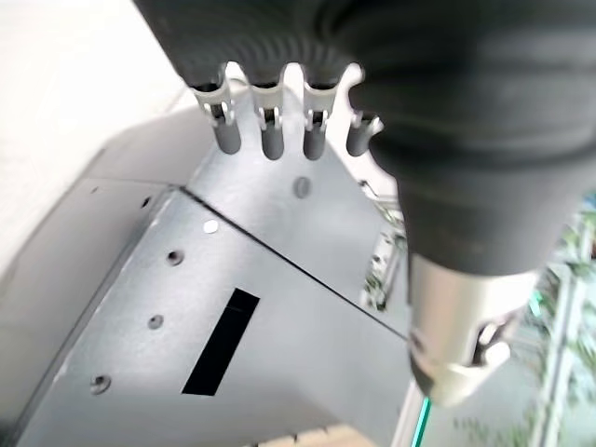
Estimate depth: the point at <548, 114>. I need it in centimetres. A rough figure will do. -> ~5 cm
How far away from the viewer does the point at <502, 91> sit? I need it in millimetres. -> ~44 mm
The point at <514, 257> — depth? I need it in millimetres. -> ~65 mm
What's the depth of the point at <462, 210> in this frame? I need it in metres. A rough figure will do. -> ~0.06 m
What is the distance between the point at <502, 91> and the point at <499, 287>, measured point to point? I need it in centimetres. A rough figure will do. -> ~5 cm
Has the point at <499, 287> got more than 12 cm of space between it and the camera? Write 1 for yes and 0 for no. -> 0
